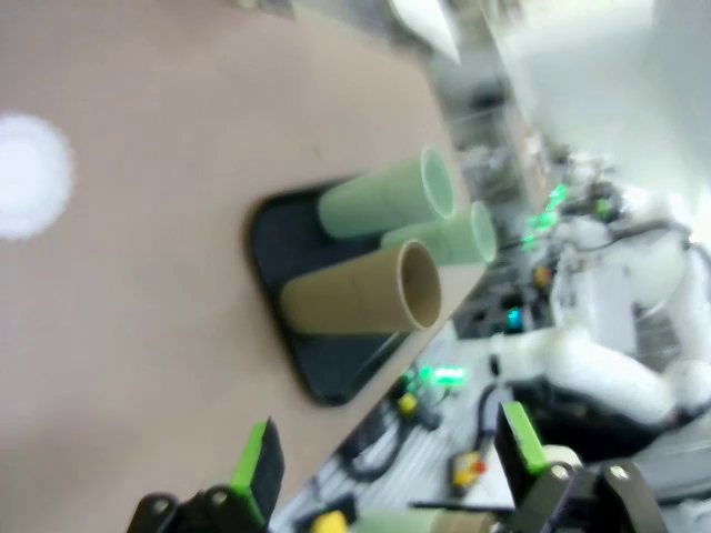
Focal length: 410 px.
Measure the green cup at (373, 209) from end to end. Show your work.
True size ≈ 17.2 cm
Edge pixels: (325, 230), (450, 177)
Size in the image = √((450 − 325)² + (230 − 177)²) = 136 px
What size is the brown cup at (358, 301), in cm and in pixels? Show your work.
True size ≈ 16.5 cm
Edge pixels: (287, 323), (438, 278)
Size in the image = √((438 − 287)² + (323 − 278)²) = 158 px
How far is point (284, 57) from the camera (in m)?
0.509
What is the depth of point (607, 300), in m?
2.074
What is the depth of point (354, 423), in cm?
50.7
